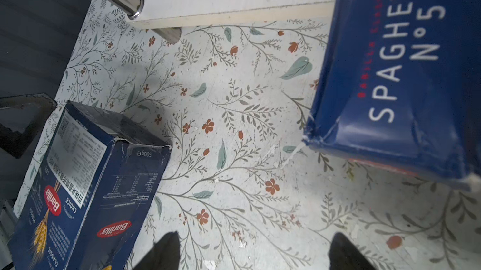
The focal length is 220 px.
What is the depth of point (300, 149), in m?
0.205
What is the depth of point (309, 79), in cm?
21.6
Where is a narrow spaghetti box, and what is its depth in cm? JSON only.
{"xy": [105, 160], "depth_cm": 22.0}
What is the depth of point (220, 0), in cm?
20.6
